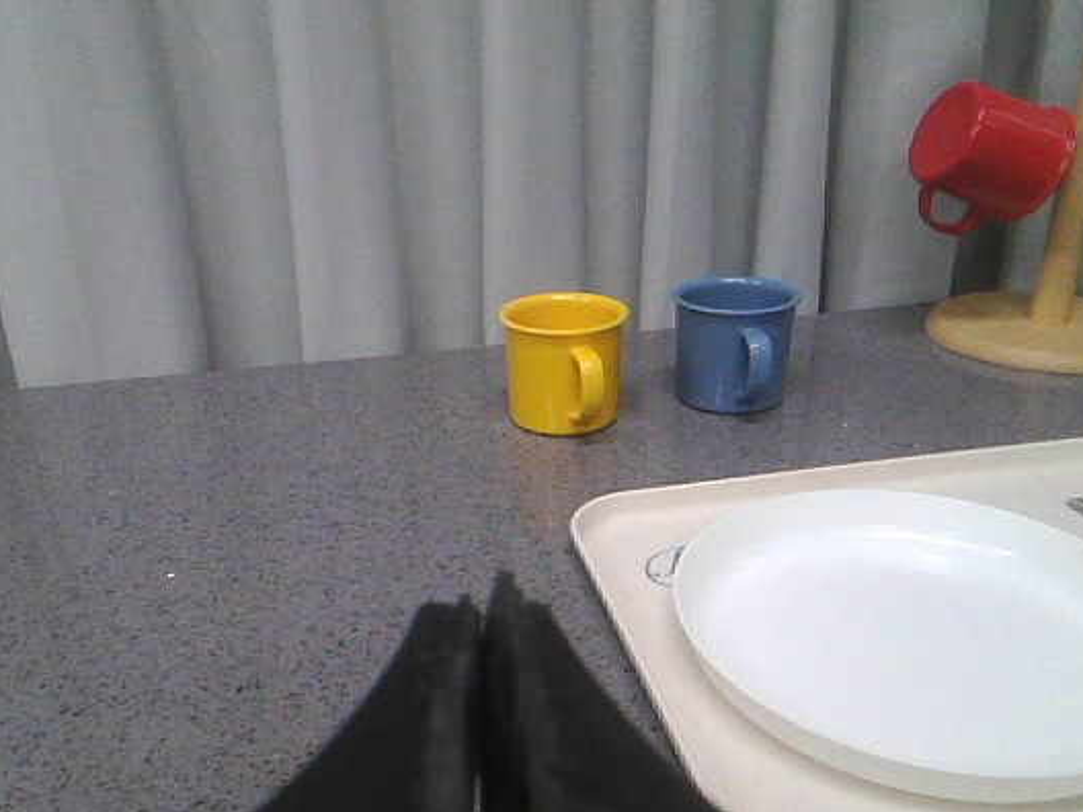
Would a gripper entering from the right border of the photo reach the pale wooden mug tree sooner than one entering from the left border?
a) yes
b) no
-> a
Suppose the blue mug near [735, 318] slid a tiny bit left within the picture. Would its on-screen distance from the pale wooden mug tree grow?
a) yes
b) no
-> a
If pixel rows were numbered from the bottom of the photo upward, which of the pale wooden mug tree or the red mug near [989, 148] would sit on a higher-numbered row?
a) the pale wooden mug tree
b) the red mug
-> b
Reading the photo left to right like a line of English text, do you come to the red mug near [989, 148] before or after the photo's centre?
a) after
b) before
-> a
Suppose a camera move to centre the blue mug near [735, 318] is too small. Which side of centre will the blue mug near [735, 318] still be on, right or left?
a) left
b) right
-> b
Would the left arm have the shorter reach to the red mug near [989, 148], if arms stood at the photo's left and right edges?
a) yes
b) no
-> b
